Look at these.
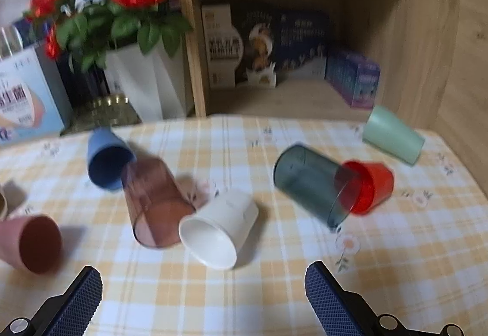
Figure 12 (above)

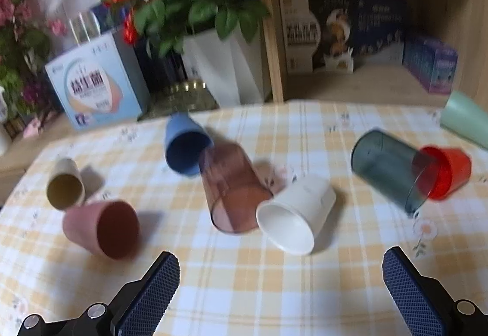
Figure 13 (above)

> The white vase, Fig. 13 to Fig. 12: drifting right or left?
left
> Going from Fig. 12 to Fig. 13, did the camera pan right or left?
left
